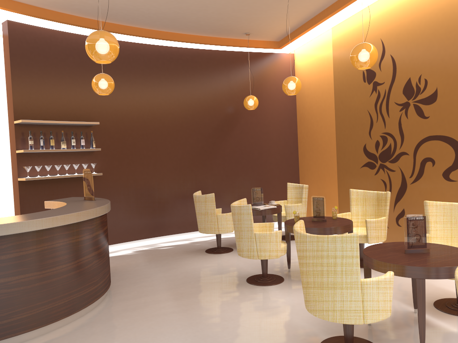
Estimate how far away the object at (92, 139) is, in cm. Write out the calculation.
Edges: (92, 131), (92, 148)
Physical size ≈ 30.3 cm
Size in the image = 148 - 131 = 17 px
Focal length ≈ 400 px
Distance from the camera = focal length * physical size / size in the image = 400 * 30.3 / 17 = 712.9 cm
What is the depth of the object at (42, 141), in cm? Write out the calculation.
Edges: (41, 131), (42, 149)
Physical size ≈ 29.3 cm
Size in the image = sqrt((42 - 41)^2 + (149 - 131)^2) = 18 px
Distance from the camera = focal length * physical size / size in the image = 400 * 29.3 / 18 = 651.1 cm
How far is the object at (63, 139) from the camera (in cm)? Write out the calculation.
Edges: (63, 131), (63, 149)
Physical size ≈ 29.6 cm
Size in the image = 149 - 131 = 18 px
Distance from the camera = focal length * physical size / size in the image = 400 * 29.6 / 18 = 657.8 cm
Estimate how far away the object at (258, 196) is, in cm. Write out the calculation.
Edges: (256, 187), (257, 205)
Physical size ≈ 32.7 cm
Size in the image = sqrt((257 - 256)^2 + (205 - 187)^2) = 18 px
Distance from the camera = focal length * physical size / size in the image = 400 * 32.7 / 18 = 726.7 cm
